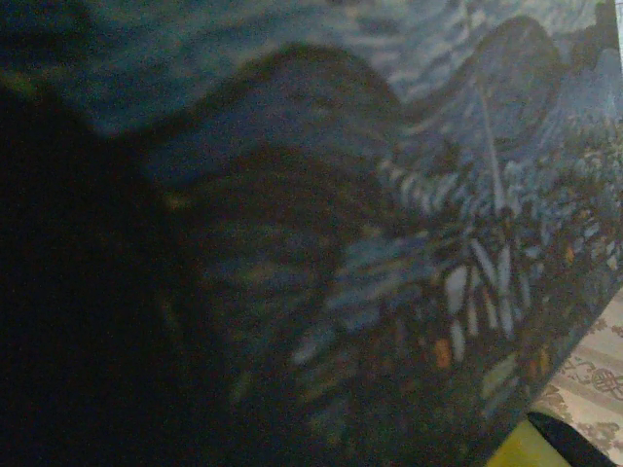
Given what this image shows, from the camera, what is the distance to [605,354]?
512 mm

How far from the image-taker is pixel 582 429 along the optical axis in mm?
513

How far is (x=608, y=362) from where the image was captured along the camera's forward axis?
0.509 m
